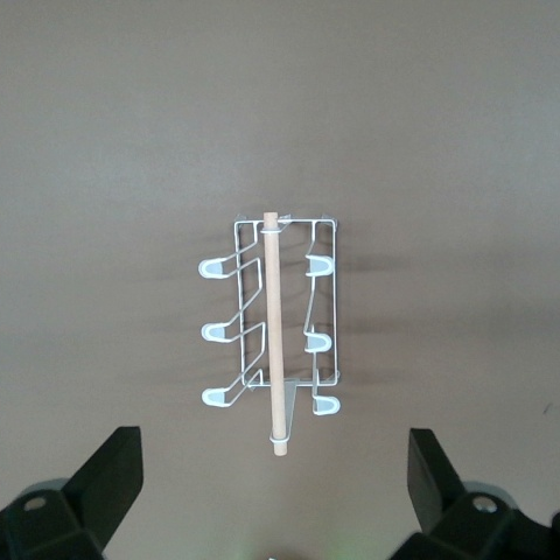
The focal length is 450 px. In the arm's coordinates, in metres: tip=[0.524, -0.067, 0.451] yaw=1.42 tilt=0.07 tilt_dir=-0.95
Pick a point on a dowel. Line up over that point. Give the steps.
Dowel: pixel (270, 218)
Where the gripper would land: (312, 286)
Offset right in the picture ≈ -0.034 m
Offset up in the picture ≈ 0.089 m
Picture right, in the arm's axes = (cos(yaw), sin(yaw)) = (cos(1.42), sin(1.42)) = (0.150, 0.989)
Picture up, in the arm's axes = (-sin(yaw), cos(yaw)) = (-0.989, 0.150)
Move = offset right * picture right + offset up * picture up = -0.034 * (0.150, 0.989) + 0.089 * (-0.989, 0.150) = (-0.093, -0.020) m
Target = tip + move = (0.524, -0.067) + (-0.093, -0.020) = (0.431, -0.087) m
Distance to move = sqrt((-0.093)^2 + (-0.020)^2) = 0.095 m
Already lined up (within 0.02 m)? 0.095 >= 0.02, so no
